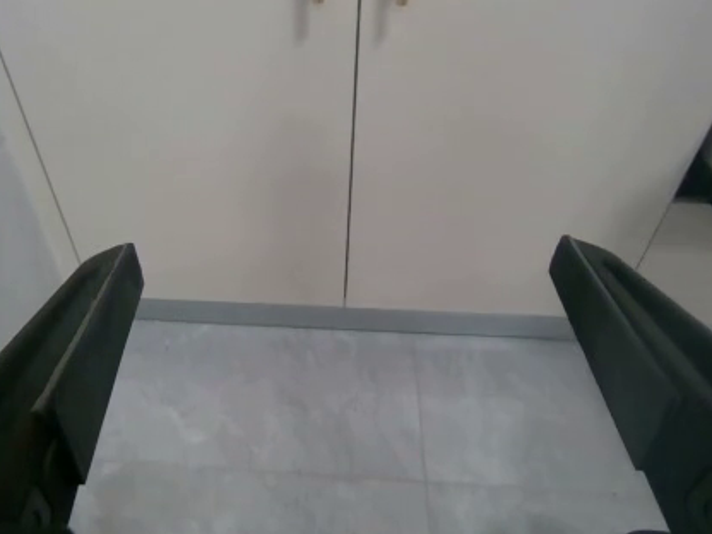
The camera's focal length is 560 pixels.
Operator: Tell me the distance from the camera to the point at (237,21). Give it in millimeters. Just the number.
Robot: 560
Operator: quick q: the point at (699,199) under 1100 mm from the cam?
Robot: Yes.
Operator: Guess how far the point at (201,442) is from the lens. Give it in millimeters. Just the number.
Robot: 799
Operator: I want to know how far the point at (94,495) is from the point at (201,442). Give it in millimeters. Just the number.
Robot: 160
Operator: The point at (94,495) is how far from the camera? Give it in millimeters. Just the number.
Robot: 730
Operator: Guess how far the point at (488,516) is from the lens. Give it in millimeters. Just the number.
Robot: 753
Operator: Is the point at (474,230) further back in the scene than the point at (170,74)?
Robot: Yes.
